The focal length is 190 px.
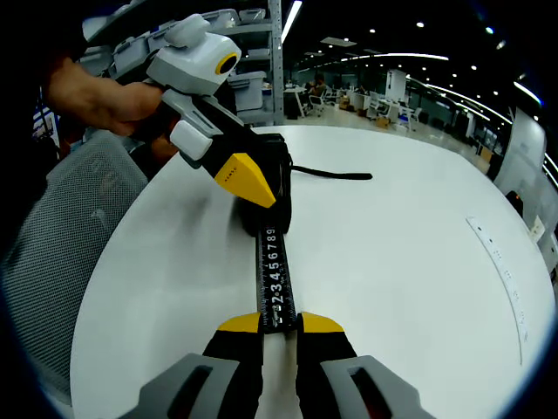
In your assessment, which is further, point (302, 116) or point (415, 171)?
point (302, 116)

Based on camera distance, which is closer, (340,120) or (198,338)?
(198,338)

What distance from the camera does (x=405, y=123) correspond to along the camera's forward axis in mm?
3234

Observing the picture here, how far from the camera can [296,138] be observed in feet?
1.38

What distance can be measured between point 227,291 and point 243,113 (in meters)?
1.10

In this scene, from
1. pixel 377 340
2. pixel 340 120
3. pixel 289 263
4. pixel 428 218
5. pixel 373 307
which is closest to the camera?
pixel 377 340

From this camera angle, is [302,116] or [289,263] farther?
[302,116]

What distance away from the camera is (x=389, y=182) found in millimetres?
272

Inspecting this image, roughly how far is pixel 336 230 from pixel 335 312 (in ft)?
0.30

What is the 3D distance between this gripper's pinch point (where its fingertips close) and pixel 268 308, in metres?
0.02

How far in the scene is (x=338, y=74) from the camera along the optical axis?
391.0 centimetres

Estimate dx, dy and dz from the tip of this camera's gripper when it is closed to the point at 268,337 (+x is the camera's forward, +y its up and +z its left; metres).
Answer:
(-0.009, -0.022, 0.014)

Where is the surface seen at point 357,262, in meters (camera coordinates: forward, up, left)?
(0.163, -0.038, -0.073)

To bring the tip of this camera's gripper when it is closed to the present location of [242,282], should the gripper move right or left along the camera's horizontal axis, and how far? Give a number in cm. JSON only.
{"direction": "left", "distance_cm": 3.8}

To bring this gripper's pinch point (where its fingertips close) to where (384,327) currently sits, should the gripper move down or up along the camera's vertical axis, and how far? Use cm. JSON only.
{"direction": "down", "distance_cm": 2.3}

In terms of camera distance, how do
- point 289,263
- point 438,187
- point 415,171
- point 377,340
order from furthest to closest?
point 415,171, point 438,187, point 289,263, point 377,340

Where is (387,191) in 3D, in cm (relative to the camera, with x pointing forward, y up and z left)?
(25.2, 4.8, -16.5)

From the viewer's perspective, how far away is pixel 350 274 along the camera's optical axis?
0.506 ft

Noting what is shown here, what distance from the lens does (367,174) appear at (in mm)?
273

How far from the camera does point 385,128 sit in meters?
3.20

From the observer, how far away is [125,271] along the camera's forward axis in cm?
14.9

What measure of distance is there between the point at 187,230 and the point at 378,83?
6.23m

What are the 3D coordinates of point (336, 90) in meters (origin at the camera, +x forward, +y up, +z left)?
(4.068, 3.725, -1.533)

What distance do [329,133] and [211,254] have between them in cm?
44.5

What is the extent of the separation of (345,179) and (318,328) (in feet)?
0.79

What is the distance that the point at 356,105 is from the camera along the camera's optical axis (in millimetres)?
3872

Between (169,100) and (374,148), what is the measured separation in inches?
17.14
